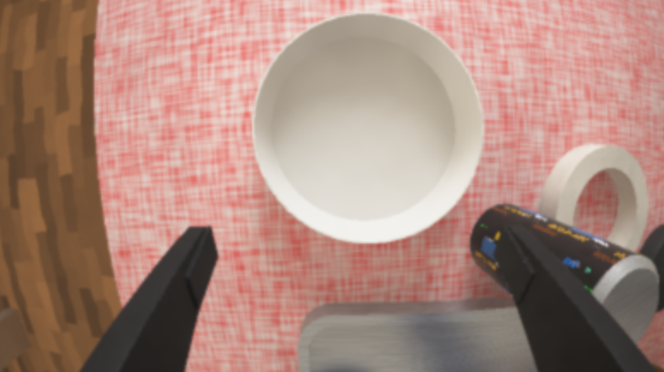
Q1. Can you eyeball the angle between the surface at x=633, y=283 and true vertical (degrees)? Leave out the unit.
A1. 90

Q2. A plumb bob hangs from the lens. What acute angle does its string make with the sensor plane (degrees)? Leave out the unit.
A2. 83

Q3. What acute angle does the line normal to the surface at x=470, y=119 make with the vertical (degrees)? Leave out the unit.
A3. 83

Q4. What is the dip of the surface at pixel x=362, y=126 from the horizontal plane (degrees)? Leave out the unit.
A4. 0

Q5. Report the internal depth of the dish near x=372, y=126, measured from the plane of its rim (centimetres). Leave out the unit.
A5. 3

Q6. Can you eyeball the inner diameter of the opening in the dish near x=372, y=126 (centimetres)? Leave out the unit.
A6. 13

